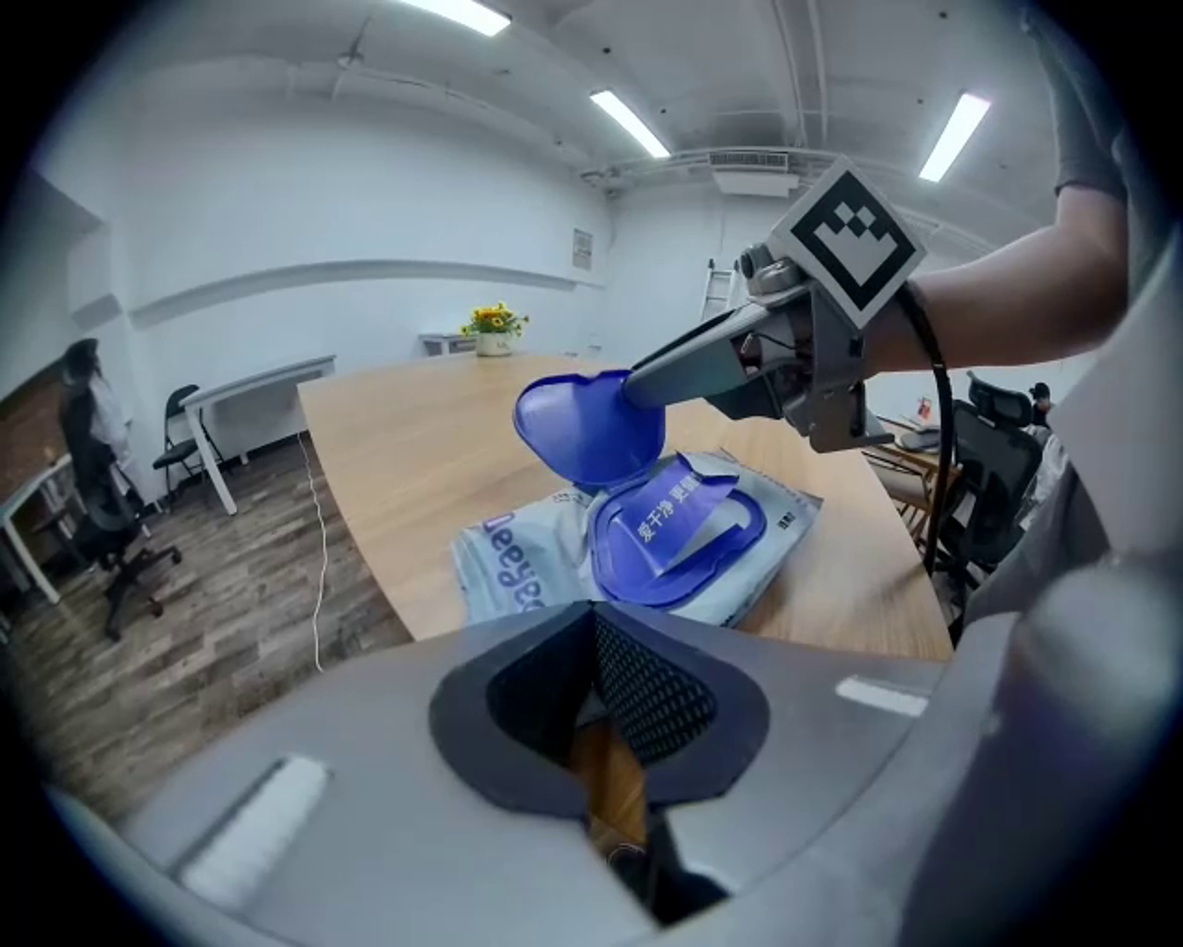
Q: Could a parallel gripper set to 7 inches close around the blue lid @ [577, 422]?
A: Yes.
